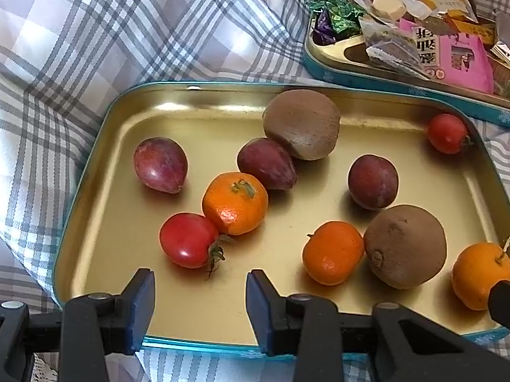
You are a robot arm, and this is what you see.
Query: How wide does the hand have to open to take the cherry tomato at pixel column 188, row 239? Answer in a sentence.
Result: The cherry tomato at pixel column 188, row 239 has a width of 3.5 centimeters.
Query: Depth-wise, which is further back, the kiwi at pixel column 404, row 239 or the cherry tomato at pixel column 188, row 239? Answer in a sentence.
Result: Between the kiwi at pixel column 404, row 239 and the cherry tomato at pixel column 188, row 239, the object deeper in the scene is the cherry tomato.
